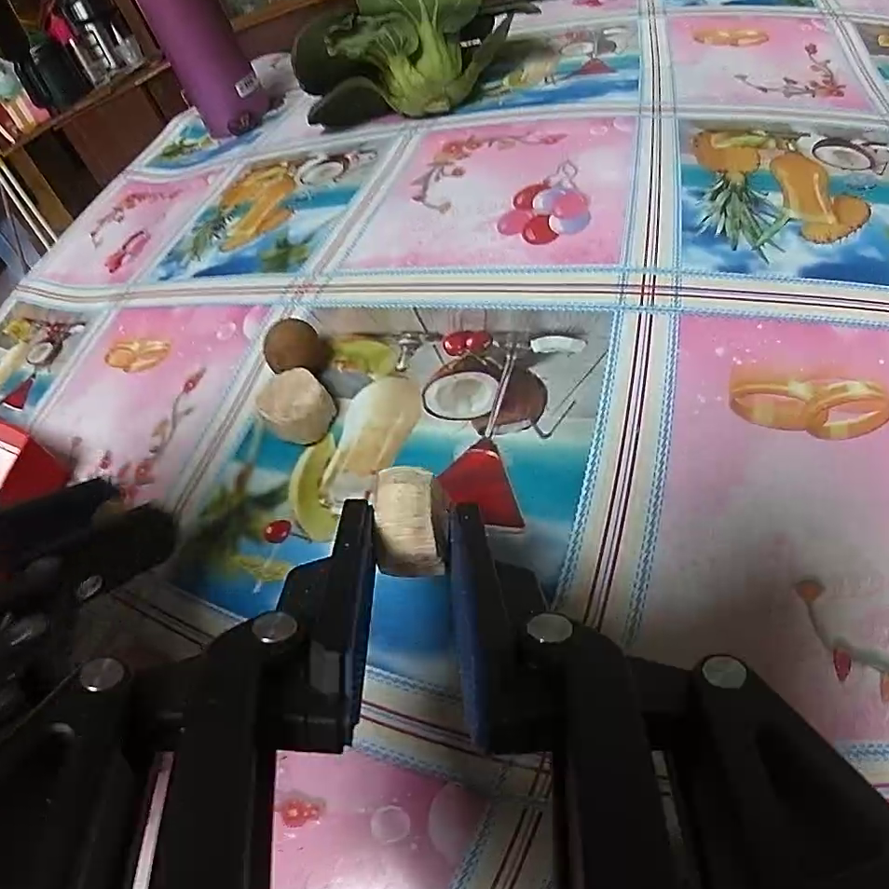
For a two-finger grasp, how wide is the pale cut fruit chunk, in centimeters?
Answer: 1.5 centimetres
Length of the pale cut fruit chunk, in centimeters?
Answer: 2.3 centimetres
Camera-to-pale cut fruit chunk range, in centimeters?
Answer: 11.1 centimetres
